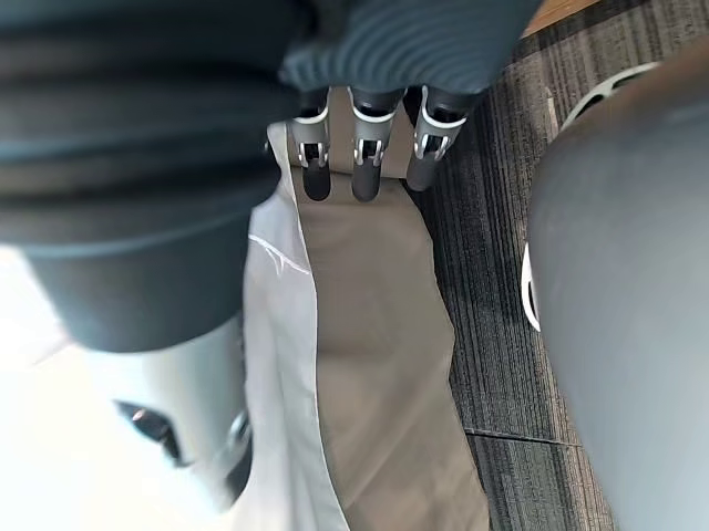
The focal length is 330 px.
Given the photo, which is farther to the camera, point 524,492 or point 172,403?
point 524,492

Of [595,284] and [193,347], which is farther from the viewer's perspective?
[595,284]

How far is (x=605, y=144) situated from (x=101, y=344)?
0.135m

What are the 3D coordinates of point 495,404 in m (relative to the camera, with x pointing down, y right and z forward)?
(0.257, 0.307, 0.684)

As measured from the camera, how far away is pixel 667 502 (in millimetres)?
85

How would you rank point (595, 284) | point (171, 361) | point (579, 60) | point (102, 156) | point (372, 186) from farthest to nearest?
point (579, 60), point (372, 186), point (595, 284), point (171, 361), point (102, 156)

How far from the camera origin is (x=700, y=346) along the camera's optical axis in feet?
0.252

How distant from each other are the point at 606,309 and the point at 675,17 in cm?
66.3

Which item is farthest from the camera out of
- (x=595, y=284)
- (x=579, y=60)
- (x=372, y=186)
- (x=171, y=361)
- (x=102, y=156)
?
(x=579, y=60)

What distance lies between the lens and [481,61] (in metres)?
0.071

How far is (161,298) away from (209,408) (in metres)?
0.031

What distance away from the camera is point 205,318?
0.067 meters

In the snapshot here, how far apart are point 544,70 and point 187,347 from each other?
2.334 ft

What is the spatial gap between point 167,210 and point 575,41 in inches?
28.36

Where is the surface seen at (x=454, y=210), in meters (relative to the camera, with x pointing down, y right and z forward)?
(-0.136, 0.218, 0.670)

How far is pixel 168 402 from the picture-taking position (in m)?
0.070

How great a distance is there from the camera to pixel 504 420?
2.235 feet

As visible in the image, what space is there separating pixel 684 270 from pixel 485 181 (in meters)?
0.611

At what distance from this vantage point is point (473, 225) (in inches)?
25.77

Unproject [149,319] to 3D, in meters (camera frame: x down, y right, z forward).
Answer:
(0.007, -0.036, 0.060)

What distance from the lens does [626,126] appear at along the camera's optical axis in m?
0.091

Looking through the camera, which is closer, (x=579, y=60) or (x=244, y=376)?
(x=244, y=376)

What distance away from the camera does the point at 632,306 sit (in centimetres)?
8.9
